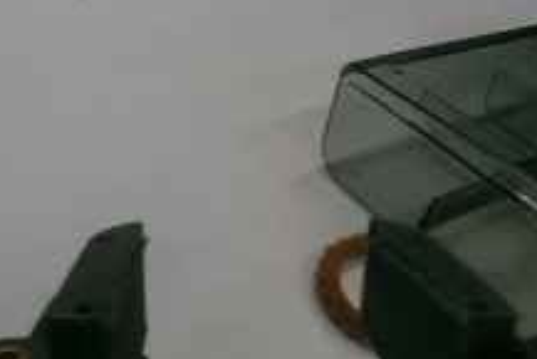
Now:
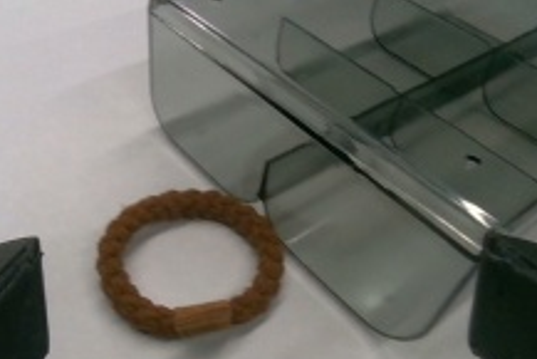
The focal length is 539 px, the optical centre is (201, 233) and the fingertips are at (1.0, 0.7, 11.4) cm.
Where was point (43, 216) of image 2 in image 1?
[234, 233]
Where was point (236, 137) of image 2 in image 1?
[390, 178]
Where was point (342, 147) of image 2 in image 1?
[510, 186]
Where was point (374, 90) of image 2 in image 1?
[510, 151]
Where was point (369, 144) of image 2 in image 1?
[534, 185]
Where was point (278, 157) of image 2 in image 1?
[446, 194]
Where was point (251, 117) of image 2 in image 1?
[407, 163]
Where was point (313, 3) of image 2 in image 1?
[451, 80]
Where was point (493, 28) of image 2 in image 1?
out of view
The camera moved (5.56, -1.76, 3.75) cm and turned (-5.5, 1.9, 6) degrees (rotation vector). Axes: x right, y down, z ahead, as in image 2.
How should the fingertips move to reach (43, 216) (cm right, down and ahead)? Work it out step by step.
In image 1: (234, 233)
Lens distortion: small
Corrected for the turn = (234, 233) rotated by (5.5, -1.9, -6) degrees = (213, 179)
Parallax in x = 213 - 43 = 170 px
Pixels from centre = 213 - 201 = 12 px
Depth = (focal length * move right - pixels from centre * move ahead) / parallax = (539 * 5.56 - 12 * 3.75) / 170 = (2996.84 - 45) / 170 = 2951.84 / 170 = 17.4 cm
Right of the camera = (x - centre x) * depth / focal length = (43 - 201) * 17.4 / 539 = -5.1 cm
Down from the camera = (y - centre y) * depth / focal length = (216 - 233) * 17.4 / 539 = -0.5 cm
From the fingertips = (right, down, depth) - fingertips = (-5.1, -0.5, 17.4) - (1.0, 0.7, 11.4) = (-6.1, -1.2, 6.0) cm
Is that point where the fingertips would close? no
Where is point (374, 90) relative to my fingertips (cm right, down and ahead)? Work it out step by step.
In image 1: (510, 151)
Lens distortion: small
Corrected for the turn = (510, 151) rotated by (5.5, -1.9, -6) degrees = (480, 68)
Parallax in x = 480 - 374 = 106 px
Pixels from centre = 480 - 201 = 279 px
Depth = (focal length * move right - pixels from centre * move ahead) / parallax = (539 * 5.56 - 279 * 3.75) / 106 = (2996.84 - 1046.25) / 106 = 1950.59 / 106 = 18.4 cm
Right of the camera = (x - centre x) * depth / focal length = (374 - 201) * 18.4 / 539 = 5.9 cm
Down from the camera = (y - centre y) * depth / focal length = (90 - 233) * 18.4 / 539 = -4.9 cm
From the fingertips = (right, down, depth) - fingertips = (5.9, -4.9, 18.4) - (1.0, 0.7, 11.4) = (4.9, -5.6, 7.0) cm
Is that point where the fingertips would close? no
